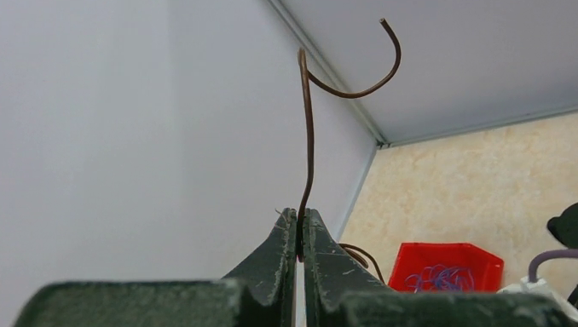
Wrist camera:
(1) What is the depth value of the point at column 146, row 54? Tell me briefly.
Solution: I'd estimate 736 mm.
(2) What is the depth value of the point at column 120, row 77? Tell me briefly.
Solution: I'd estimate 699 mm.
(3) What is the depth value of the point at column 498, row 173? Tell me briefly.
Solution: I'd estimate 793 mm.
